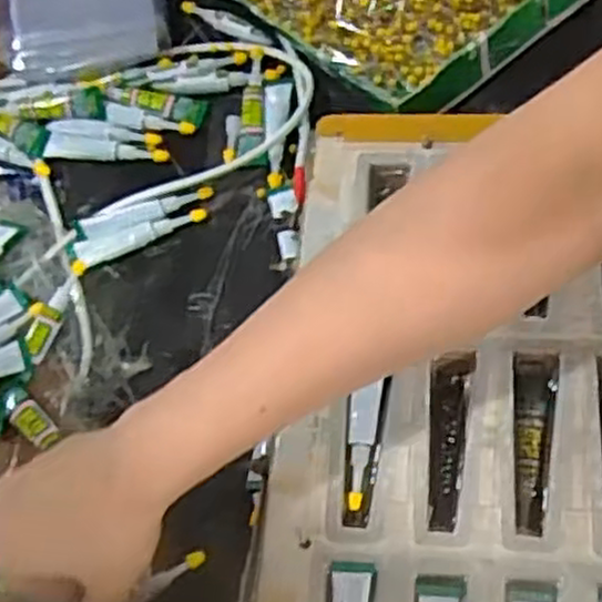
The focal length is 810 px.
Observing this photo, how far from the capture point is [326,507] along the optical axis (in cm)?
37.9

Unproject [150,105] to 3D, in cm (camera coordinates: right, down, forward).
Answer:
(-9.3, -12.2, 55.0)

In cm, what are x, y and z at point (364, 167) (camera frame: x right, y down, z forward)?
(3.7, -7.3, 46.0)

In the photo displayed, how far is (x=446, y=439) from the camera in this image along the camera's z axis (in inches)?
15.10

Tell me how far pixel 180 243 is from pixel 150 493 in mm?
216

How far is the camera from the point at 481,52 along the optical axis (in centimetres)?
49.7

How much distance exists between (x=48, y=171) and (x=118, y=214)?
0.07 meters

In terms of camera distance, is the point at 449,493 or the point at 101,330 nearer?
the point at 449,493

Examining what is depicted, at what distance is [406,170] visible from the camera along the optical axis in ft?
1.50

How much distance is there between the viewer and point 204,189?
0.51m

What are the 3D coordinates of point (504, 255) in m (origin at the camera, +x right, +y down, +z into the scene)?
(0.072, -0.016, 0.281)

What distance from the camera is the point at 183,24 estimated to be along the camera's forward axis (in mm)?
590

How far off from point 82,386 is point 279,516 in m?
0.15

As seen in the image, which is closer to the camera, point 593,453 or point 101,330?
point 593,453

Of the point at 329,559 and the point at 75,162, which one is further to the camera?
the point at 75,162

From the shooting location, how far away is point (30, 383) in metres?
0.47

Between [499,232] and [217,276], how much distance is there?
246mm

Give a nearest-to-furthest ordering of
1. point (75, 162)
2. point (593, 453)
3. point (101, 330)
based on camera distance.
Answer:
point (593, 453), point (101, 330), point (75, 162)

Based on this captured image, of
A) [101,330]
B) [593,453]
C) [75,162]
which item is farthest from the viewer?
[75,162]

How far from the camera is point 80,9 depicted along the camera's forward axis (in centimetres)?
57.0

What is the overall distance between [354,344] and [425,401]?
0.10 metres

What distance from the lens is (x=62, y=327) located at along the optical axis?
19.14 inches

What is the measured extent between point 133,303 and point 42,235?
7.4 cm
